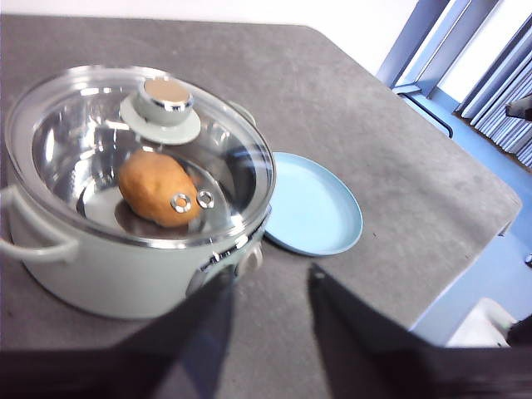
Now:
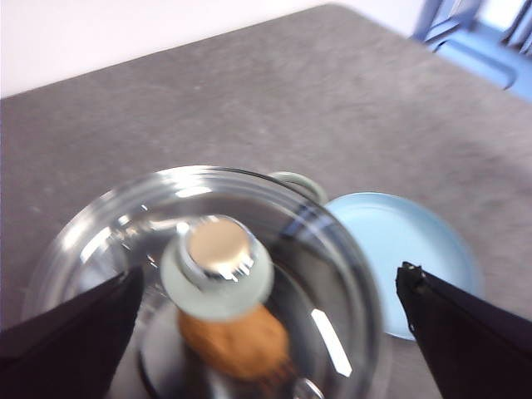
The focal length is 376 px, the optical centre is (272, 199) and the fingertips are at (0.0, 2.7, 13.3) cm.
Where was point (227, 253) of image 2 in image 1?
[171, 98]
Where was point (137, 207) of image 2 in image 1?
[117, 86]
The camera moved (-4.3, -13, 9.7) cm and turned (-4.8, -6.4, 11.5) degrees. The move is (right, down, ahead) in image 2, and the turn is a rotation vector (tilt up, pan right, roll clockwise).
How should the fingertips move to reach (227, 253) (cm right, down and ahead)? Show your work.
In image 1: (171, 98)
Lens distortion: small
Without the rotation = (171, 98) rotated by (4.8, 6.4, -11.5) degrees = (192, 85)
Parallax in y = 85 - 253 = -168 px
Pixels from centre = 85 - 199 = -114 px
Depth = (focal length × move down - pixels from centre × move ahead) / parallax = (376 × (-13) - (-114) × 9.7) / (-168) = (-4888 - (-1105.8)) / (-168) = -3782.2 / (-168) = 22.5 cm
Right of the camera = (x - centre x) × depth / focal length = (227 - 272) × 22.5 / 376 = -2.7 cm
Down from the camera = (y - centre y) × depth / focal length = (253 - 199) × 22.5 / 376 = 3.2 cm
From the fingertips = (right, down, depth) - fingertips = (-2.7, 3.2, 22.5) - (0.0, 2.7, 13.3) = (-2.7, 0.5, 9.2) cm
If I closed now, would that point be between the fingertips? no
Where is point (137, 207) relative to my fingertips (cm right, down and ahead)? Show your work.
In image 1: (117, 86)
Lens distortion: small
Without the rotation = (117, 86) rotated by (4.8, 6.4, -11.5) degrees = (139, 85)
Parallax in y = 85 - 207 = -122 px
Pixels from centre = 85 - 199 = -114 px
Depth = (focal length × move down - pixels from centre × move ahead) / parallax = (376 × (-13) - (-114) × 9.7) / (-122) = (-4888 - (-1105.8)) / (-122) = -3782.2 / (-122) = 31.0 cm
Right of the camera = (x - centre x) × depth / focal length = (137 - 272) × 31.0 / 376 = -11.1 cm
Down from the camera = (y - centre y) × depth / focal length = (207 - 199) × 31.0 / 376 = 0.7 cm
From the fingertips = (right, down, depth) - fingertips = (-11.1, 0.7, 31.0) - (0.0, 2.7, 13.3) = (-11.1, -2.0, 17.7) cm
If I closed now, would that point be between the fingertips? no
